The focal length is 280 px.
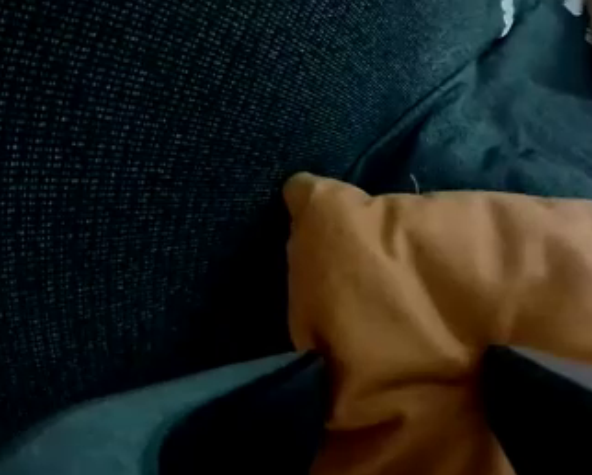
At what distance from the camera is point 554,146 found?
0.194 m

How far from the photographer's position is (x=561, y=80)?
0.208 m

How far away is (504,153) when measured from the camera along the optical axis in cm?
19.2

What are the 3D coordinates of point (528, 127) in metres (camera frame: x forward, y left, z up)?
(0.210, -0.238, 0.120)

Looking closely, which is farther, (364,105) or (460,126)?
(460,126)

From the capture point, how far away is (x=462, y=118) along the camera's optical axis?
0.208 metres

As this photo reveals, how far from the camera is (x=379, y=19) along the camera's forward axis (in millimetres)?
127

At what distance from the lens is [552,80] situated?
212 mm

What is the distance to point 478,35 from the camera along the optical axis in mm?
205

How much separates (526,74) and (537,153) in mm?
135

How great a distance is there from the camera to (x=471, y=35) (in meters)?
0.194

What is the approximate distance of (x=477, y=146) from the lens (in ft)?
0.645

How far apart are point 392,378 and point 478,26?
32.2cm

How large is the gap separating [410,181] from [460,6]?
0.539ft

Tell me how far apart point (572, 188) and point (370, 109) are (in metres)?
0.196

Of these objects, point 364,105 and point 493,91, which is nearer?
point 364,105

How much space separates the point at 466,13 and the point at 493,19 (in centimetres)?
9.5

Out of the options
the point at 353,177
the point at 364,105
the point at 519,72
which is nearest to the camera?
the point at 364,105

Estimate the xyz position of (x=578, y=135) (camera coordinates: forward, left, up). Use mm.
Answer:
(185, -298, 116)

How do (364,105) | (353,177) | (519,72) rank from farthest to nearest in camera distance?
(519,72)
(353,177)
(364,105)

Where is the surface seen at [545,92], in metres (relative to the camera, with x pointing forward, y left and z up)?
(0.211, -0.279, 0.178)

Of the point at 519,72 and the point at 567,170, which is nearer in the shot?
the point at 567,170

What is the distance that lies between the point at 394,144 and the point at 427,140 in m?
0.029
